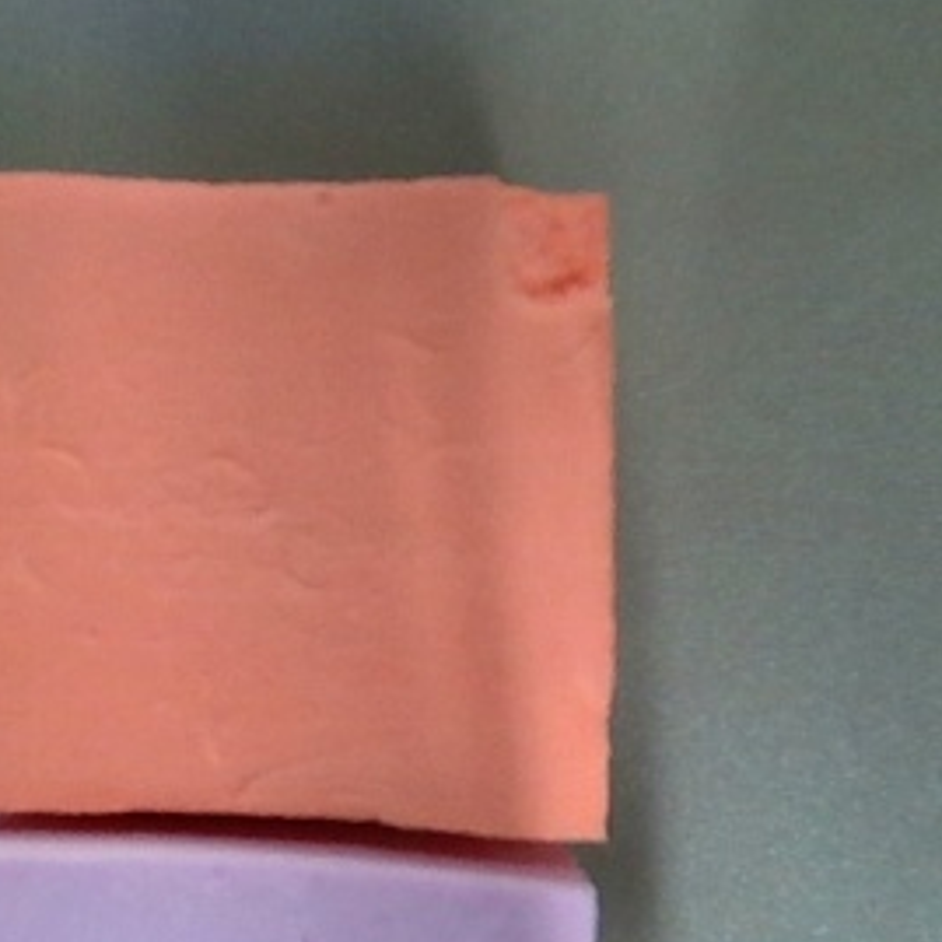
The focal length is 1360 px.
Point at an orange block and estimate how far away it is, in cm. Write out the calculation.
Position in the image: (274, 530)
Edge pixels: (269, 815), (275, 185)
Size in pixels = √((275 - 269)² + (815 - 185)²) = 630 px
Real size ≈ 5.6 cm
Distance from the camera = focal length × real size / size in pixels = 1360 × 5.6 / 630 = 12.1 cm
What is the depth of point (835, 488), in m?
0.172
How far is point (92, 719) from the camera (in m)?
0.122
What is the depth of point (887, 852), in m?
0.171
